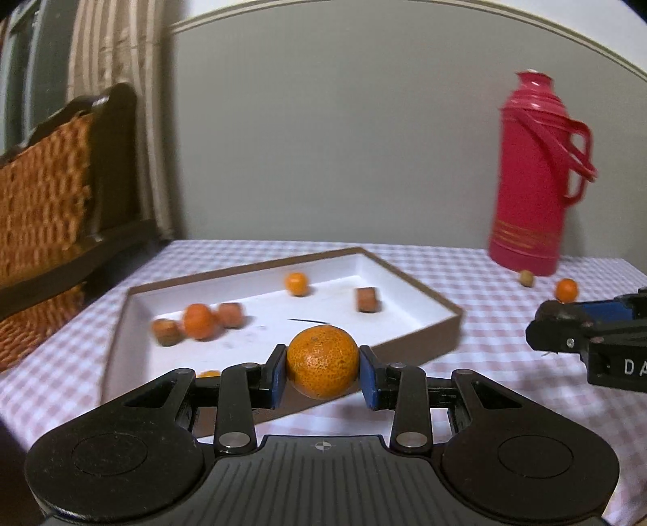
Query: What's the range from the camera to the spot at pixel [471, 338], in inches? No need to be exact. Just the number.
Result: 12
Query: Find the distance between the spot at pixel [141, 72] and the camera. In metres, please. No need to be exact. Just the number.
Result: 0.48
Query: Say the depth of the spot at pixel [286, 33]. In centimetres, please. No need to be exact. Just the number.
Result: 47
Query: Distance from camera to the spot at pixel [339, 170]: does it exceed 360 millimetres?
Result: Yes.
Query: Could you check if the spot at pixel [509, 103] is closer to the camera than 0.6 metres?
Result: Yes.
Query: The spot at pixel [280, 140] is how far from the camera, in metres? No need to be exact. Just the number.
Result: 0.57
